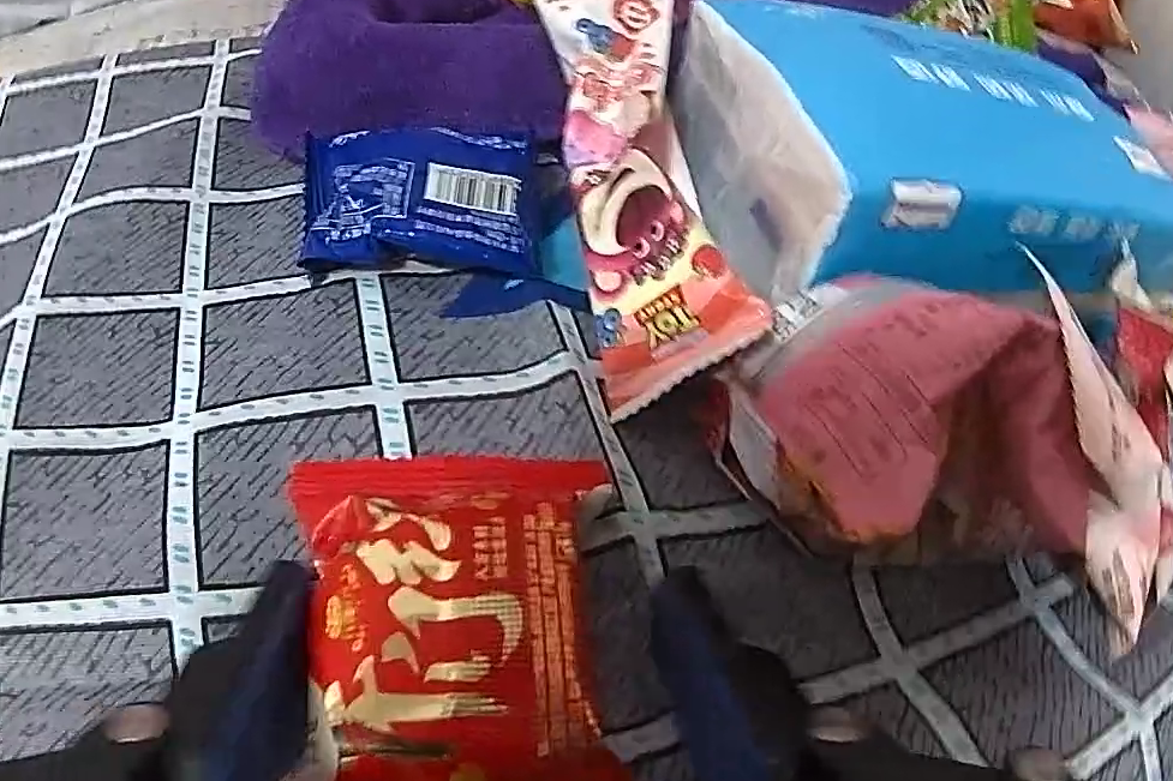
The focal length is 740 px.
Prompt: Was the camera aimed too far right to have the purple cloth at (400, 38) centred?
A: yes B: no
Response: A

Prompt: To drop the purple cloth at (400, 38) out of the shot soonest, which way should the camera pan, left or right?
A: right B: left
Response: A

